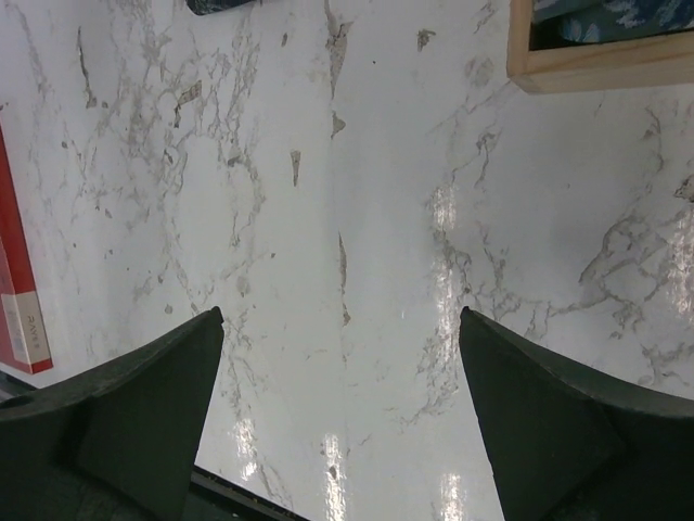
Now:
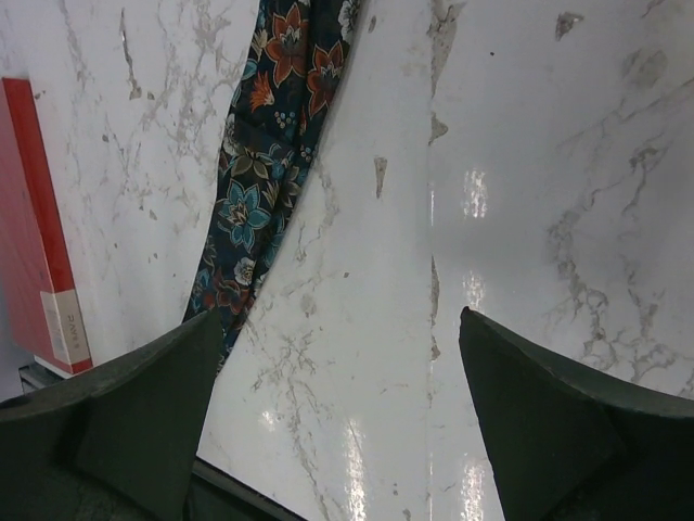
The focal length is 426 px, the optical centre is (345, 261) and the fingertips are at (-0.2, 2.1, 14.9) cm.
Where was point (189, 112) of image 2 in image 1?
[138, 118]
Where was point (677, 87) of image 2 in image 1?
[502, 86]
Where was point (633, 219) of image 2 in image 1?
[483, 191]
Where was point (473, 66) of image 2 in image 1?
[361, 73]
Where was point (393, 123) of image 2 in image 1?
[303, 121]
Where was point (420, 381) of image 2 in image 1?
[336, 345]
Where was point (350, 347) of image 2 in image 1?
[279, 321]
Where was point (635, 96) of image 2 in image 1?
[475, 93]
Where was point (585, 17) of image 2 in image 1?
[436, 33]
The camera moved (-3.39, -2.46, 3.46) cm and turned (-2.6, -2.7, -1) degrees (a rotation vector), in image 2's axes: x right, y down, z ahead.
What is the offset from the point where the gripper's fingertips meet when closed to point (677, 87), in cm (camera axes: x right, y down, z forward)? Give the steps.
In image 1: (502, 86)
Lens distortion: small
With the camera's turn undone = (502, 86) rotated by (2.6, 2.7, 1) degrees = (532, 62)
Parallax in x = 532 - 677 = -145 px
Pixels from centre = 532 - 345 = 187 px
Depth = (focal length * move right - pixels from centre * move ahead) / parallax = (426 * (-3.39) - 187 * 3.46) / (-145) = (-1444.14 - 647.02) / (-145) = -2091.16 / (-145) = 14.4 cm
Right of the camera ≈ 11.4 cm
Down from the camera ≈ -6.0 cm
From the fingertips = (right, down, depth) - fingertips = (11.4, -6.0, 14.4) - (-0.2, 2.1, 14.9) = (11.6, -8.1, -0.5) cm
Would closing now pinch that exact spot? no
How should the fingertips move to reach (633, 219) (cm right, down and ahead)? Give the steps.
In image 1: (483, 191)
Lens distortion: small
With the camera's turn undone = (483, 191) rotated by (2.6, 2.7, 1) degrees = (508, 172)
Parallax in x = 508 - 633 = -125 px
Pixels from centre = 508 - 345 = 163 px
Depth = (focal length * move right - pixels from centre * move ahead) / parallax = (426 * (-3.39) - 163 * 3.46) / (-125) = (-1444.14 - 563.98) / (-125) = -2008.12 / (-125) = 16.1 cm
Right of the camera ≈ 11.1 cm
Down from the camera ≈ -1.6 cm
From the fingertips = (right, down, depth) - fingertips = (11.1, -1.6, 16.1) - (-0.2, 2.1, 14.9) = (11.3, -3.7, 1.2) cm
Would closing now pinch that exact spot? no
